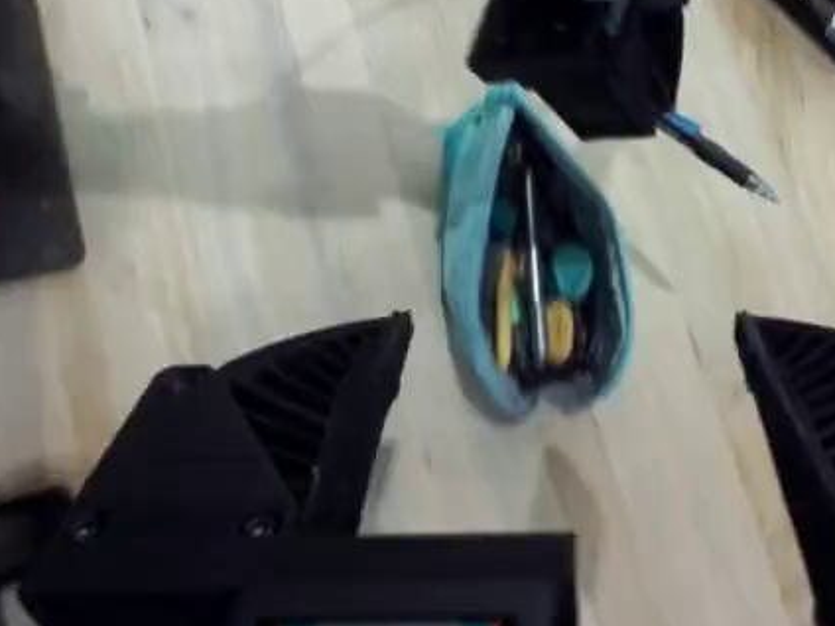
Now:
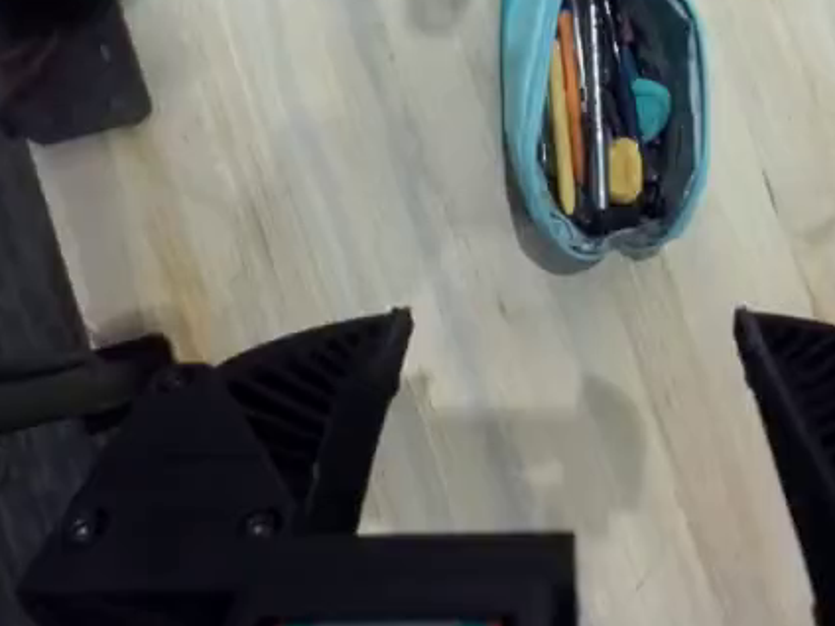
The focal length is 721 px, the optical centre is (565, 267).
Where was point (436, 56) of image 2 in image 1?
[377, 213]
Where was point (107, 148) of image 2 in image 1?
[33, 294]
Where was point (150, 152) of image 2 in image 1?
[78, 300]
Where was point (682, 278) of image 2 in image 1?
[610, 434]
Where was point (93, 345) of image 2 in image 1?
out of view
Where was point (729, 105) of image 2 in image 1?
[656, 266]
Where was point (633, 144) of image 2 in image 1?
[564, 306]
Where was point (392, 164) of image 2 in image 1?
[326, 316]
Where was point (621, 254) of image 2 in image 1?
[553, 411]
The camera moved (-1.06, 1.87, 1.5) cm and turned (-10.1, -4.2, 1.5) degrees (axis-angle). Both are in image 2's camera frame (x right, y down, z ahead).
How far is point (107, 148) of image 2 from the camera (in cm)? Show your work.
Match in image 1: (33, 294)
Lens distortion: small
Without the rotation = (33, 294) rotated by (10.1, 4.2, -1.5) degrees = (106, 181)
Shift in y = 181 - 148 = 33 px
Pixels from centre = 181 - 267 = -86 px
Depth = (focal length * move down - pixels from centre * move ahead) / shift = (721 * 1.87 - (-86) * 1.5) / 33 = (1348.27 - (-129)) / 33 = 1477.27 / 33 = 44.8 cm
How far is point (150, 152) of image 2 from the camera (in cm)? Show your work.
Match in image 1: (78, 300)
Lens distortion: small
Without the rotation = (78, 300) rotated by (10.1, 4.2, -1.5) degrees = (148, 185)
Shift in y = 185 - 152 = 33 px
Pixels from centre = 185 - 267 = -82 px
Depth = (focal length * move down - pixels from centre * move ahead) / shift = (721 * 1.87 - (-82) * 1.5) / 33 = (1348.27 - (-123)) / 33 = 1471.27 / 33 = 44.6 cm
